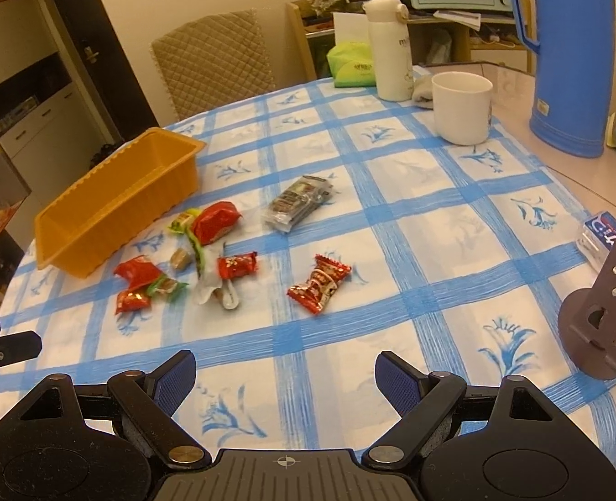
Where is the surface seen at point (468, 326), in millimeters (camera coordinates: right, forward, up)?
(127, 242, -57)

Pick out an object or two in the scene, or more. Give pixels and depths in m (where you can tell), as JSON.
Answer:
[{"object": "clear packet", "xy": [297, 202]}, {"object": "white mug", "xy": [462, 106], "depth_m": 0.367}, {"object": "white bottle", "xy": [389, 49], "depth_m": 0.479}]

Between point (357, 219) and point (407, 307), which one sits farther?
point (357, 219)

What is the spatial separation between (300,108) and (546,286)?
0.513m

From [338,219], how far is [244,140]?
27.7 cm

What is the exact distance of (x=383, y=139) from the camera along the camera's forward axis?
1.502 ft

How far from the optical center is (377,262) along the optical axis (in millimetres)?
306

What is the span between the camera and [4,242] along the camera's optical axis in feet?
5.173

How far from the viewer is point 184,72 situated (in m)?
1.130

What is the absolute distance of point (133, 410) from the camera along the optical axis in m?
0.066

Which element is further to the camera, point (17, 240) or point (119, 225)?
point (17, 240)

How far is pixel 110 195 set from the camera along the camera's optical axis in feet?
1.690

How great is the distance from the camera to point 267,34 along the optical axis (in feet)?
4.070

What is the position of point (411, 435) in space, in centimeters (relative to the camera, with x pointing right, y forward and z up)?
(2.2, 6.1, -3.8)

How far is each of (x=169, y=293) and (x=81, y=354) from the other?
131 mm

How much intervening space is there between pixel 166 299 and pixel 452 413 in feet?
1.030

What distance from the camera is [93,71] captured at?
2457 mm

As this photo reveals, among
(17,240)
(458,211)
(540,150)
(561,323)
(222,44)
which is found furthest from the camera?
(17,240)
